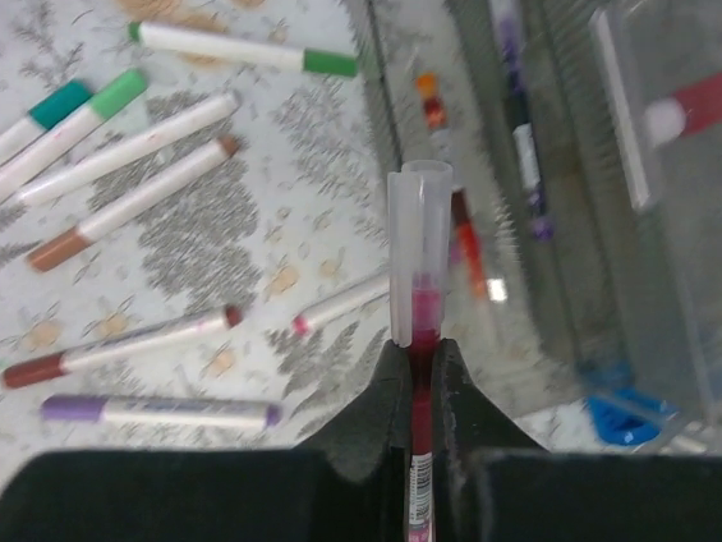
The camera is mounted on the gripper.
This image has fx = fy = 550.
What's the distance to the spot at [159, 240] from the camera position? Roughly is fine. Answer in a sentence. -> Relative to the camera, the spot at [159, 240] sits at a depth of 32 centimeters.
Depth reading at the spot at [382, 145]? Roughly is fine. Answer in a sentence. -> The estimated depth of the spot at [382, 145] from the camera is 33 centimeters.
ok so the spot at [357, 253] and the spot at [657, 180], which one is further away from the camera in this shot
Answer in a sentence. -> Measured from the camera, the farther of the spot at [357, 253] and the spot at [657, 180] is the spot at [357, 253].
